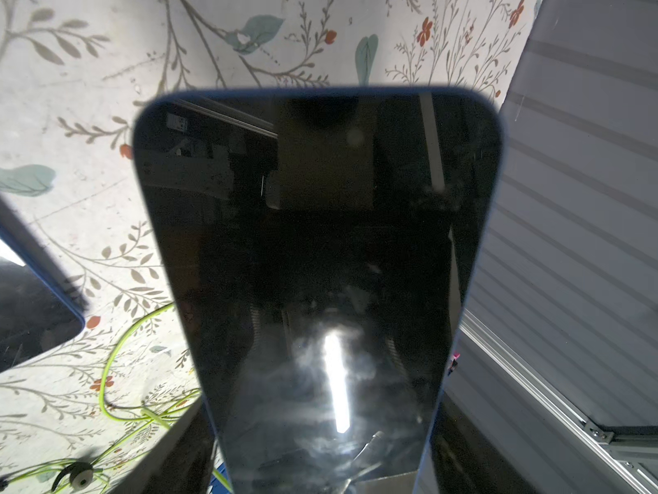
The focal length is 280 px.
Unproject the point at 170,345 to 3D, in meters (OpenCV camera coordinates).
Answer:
(-0.122, 0.071, 0.208)

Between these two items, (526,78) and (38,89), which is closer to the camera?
(38,89)

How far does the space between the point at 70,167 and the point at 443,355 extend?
0.486 feet

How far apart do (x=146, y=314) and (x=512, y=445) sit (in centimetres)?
78.4

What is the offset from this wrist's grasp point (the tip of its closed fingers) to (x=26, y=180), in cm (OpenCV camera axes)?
(-11.1, -7.4, 0.5)

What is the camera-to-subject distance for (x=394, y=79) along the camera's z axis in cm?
19.7

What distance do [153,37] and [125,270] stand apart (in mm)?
108

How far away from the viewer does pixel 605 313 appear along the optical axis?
446 millimetres

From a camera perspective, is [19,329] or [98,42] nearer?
[98,42]

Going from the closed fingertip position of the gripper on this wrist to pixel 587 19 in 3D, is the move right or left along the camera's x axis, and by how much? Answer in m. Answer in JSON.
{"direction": "right", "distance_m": 0.256}

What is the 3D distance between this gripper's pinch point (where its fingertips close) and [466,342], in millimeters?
767

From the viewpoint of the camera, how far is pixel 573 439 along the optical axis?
622 millimetres

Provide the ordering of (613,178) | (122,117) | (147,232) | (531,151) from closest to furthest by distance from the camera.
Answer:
(122,117) → (147,232) → (613,178) → (531,151)

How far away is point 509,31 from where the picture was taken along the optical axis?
255 millimetres

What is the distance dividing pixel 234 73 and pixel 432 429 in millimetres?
153

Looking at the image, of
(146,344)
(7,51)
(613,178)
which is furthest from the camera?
(613,178)

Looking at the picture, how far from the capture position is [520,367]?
0.687 metres

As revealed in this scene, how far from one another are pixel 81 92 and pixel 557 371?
0.827 metres

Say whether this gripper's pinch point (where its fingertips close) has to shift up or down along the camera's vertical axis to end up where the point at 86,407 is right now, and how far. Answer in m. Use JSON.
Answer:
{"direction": "down", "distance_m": 0.056}

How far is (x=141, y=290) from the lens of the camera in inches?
6.40

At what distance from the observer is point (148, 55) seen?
0.336ft

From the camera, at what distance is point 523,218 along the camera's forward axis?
18.24 inches

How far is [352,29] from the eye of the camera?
152 mm

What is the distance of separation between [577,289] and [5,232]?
0.638 meters

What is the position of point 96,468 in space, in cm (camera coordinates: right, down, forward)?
(-20.9, 18.6, 23.9)

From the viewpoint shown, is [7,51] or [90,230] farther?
[90,230]

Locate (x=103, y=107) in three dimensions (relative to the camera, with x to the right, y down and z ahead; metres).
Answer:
(-0.086, -0.050, 0.103)
